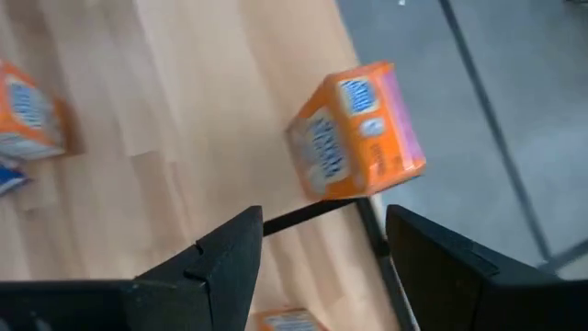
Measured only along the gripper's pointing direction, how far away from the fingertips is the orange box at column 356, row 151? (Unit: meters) 0.071 m
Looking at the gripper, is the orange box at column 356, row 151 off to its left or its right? Right
